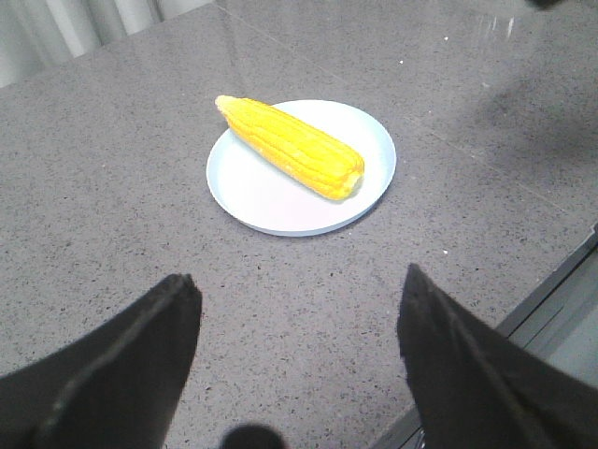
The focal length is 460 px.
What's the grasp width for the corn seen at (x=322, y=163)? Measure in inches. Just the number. 1.9
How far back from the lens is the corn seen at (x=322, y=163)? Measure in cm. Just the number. 40.1
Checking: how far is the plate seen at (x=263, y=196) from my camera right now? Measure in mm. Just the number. 436
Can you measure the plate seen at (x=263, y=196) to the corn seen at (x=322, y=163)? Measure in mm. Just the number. 71
